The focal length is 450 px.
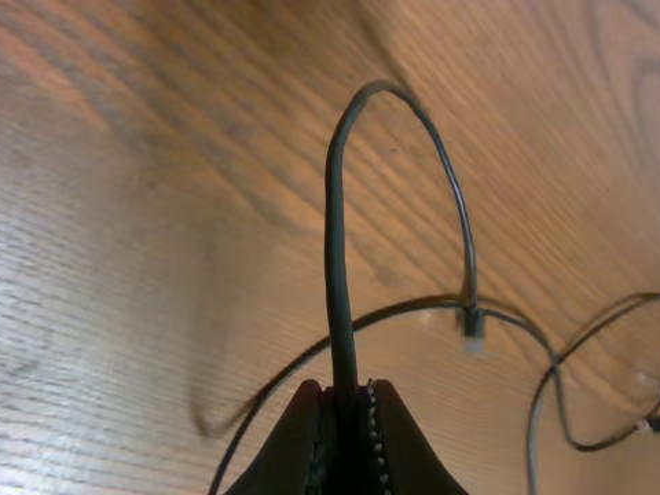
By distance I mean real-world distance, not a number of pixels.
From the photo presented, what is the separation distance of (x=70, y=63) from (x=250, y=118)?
75 mm

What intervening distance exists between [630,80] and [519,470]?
35.3 cm

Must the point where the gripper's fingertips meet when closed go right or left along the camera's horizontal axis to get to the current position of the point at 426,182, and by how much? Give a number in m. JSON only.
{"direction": "right", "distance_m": 0.057}

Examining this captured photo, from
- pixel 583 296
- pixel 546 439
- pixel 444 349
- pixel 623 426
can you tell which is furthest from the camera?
pixel 623 426

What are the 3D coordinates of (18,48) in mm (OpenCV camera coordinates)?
(-117, -75, 171)

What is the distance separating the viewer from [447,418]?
34.1cm

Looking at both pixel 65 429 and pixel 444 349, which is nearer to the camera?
pixel 65 429

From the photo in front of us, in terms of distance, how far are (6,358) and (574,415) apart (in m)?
0.463

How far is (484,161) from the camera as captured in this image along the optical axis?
292 mm

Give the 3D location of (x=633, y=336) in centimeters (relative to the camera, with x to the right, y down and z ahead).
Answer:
(31.5, 9.2, 44.6)

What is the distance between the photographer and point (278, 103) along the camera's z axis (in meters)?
0.220

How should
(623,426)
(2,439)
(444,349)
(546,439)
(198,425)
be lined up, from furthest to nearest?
(623,426) > (546,439) > (444,349) > (198,425) > (2,439)

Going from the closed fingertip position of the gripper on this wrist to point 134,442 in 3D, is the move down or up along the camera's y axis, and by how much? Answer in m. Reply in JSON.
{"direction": "down", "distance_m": 0.066}

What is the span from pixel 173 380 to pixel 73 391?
0.045 metres

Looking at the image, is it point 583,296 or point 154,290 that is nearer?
point 154,290

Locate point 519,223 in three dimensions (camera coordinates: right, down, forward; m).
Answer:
(0.139, -0.018, 0.323)

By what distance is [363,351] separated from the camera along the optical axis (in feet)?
0.934

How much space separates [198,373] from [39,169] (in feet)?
0.398

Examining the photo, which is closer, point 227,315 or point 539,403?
point 227,315

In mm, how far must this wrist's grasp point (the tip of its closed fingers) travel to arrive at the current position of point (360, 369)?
198

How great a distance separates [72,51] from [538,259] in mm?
323

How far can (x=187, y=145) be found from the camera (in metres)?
0.207

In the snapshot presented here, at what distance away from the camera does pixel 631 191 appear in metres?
0.381

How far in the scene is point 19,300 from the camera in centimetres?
19.3

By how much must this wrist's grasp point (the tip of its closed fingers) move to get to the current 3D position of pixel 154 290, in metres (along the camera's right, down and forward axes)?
(-0.087, -0.013, 0.122)

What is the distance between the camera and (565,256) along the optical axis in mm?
358

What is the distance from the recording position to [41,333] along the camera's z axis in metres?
0.200
